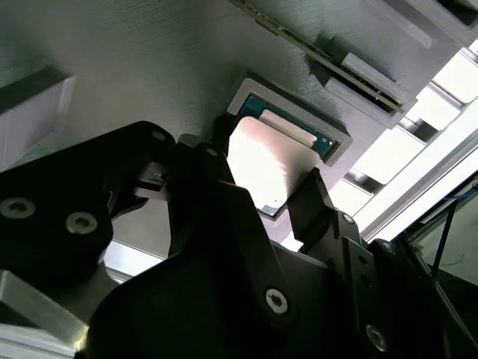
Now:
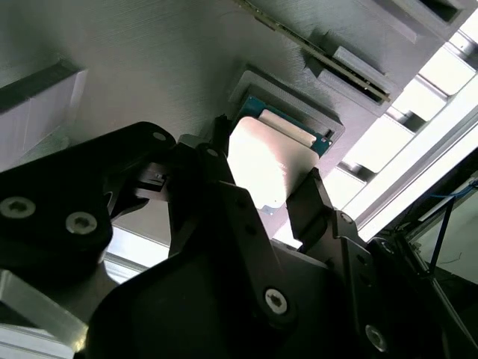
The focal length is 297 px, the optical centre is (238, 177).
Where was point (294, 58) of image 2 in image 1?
[298, 64]
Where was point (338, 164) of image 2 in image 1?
[344, 176]
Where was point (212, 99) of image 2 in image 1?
[210, 108]
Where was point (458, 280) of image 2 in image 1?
[460, 282]
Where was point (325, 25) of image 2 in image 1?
[331, 28]
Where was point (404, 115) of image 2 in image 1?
[414, 123]
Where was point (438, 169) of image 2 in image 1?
[449, 180]
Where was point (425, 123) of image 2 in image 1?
[437, 132]
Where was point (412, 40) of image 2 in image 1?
[426, 45]
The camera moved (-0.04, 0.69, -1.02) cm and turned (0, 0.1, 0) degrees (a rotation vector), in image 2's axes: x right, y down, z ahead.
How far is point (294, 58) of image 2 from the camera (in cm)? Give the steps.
Same point in image 1: (298, 64)
Lens distortion: small
Corrected for the turn = (298, 64) rotated by (0, -0.1, 0) degrees = (297, 64)
Disparity in y = 64 − 58 = 6 px, too small to triangulate
Estimated depth ≈ 13.8 cm
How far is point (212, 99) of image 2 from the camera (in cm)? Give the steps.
Same point in image 1: (210, 108)
Lens distortion: small
Corrected for the turn = (210, 108) rotated by (0, -0.1, 0) degrees = (209, 108)
Disparity in y = 108 − 99 = 9 px, too small to triangulate
Estimated depth ≈ 15.1 cm
